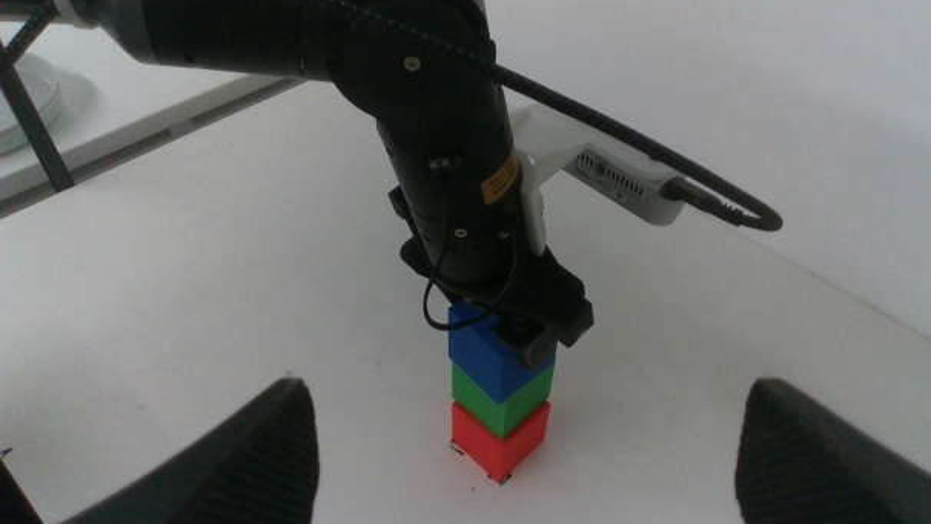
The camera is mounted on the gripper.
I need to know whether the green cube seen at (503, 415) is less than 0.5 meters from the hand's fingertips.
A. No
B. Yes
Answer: B.
